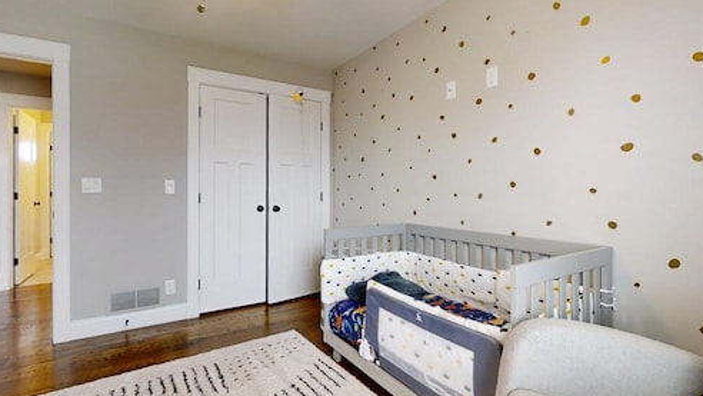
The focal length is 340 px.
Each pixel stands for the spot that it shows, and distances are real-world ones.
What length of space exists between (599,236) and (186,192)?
2.88 m

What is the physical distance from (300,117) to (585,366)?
9.78 ft

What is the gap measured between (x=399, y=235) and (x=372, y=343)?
1.00 m

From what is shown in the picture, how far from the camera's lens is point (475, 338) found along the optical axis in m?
1.32

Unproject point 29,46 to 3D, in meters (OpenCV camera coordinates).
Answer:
(-2.23, -1.05, 2.29)

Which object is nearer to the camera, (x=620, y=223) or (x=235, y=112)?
(x=620, y=223)

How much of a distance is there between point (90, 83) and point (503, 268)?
10.3 ft

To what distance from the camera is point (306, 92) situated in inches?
137

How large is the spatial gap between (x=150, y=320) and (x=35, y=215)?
11.0 ft

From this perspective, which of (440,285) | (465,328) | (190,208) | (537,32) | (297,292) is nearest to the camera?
(465,328)

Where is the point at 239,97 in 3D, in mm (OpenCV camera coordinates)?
(-1039, -928, 3115)

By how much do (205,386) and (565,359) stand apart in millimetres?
1737

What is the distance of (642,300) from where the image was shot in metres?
1.51

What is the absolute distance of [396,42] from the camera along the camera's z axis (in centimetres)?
277

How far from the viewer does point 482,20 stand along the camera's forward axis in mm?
2101

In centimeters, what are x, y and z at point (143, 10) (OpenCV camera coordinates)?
(-149, -134, 237)

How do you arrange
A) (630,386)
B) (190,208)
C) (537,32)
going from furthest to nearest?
(190,208)
(537,32)
(630,386)

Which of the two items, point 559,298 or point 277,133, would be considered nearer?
point 559,298

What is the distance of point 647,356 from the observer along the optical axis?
1.09 metres

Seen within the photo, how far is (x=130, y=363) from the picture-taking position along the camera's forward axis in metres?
2.16

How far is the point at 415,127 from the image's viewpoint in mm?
2623

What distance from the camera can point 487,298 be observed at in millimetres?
2034

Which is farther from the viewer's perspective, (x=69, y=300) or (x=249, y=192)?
(x=249, y=192)
